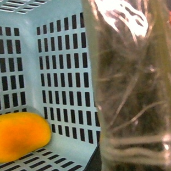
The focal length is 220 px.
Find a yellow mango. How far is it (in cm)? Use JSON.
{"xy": [8, 137], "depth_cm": 28.1}
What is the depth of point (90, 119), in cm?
29.6
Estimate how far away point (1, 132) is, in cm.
27.7
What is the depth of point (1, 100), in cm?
31.5
